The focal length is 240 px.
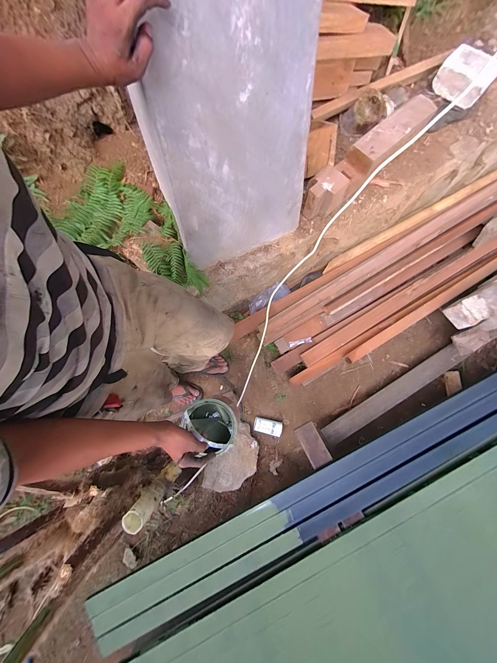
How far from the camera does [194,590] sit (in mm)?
918

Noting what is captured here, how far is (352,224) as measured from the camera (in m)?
1.052

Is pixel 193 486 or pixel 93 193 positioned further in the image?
pixel 193 486

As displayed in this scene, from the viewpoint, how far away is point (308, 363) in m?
1.138

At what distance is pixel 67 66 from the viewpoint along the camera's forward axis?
0.370m

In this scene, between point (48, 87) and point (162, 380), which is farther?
point (162, 380)

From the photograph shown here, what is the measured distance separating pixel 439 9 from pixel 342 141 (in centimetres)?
68.9

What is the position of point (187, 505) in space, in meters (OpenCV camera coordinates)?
(-0.292, 0.834, 1.154)

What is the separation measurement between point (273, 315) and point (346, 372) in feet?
1.751

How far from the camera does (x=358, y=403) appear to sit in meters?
1.242

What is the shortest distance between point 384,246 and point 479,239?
0.431 meters

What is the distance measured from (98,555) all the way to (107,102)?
4.735ft

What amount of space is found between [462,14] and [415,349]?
5.096 ft

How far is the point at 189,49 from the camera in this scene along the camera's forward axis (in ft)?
1.363

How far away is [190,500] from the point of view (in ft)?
3.795

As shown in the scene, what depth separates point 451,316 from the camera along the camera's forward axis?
103.8cm

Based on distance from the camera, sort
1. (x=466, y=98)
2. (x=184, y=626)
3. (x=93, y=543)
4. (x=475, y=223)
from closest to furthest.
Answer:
(x=93, y=543) < (x=184, y=626) < (x=466, y=98) < (x=475, y=223)

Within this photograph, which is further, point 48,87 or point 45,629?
point 45,629

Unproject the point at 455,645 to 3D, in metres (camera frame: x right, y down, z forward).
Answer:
(0.769, 1.163, 0.895)

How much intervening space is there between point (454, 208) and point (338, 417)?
122.8 centimetres

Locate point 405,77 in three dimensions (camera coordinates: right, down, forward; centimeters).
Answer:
(69.8, -113.2, 107.6)

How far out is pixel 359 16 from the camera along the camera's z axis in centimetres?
81.3

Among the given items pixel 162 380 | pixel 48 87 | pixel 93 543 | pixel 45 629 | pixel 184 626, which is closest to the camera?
pixel 48 87
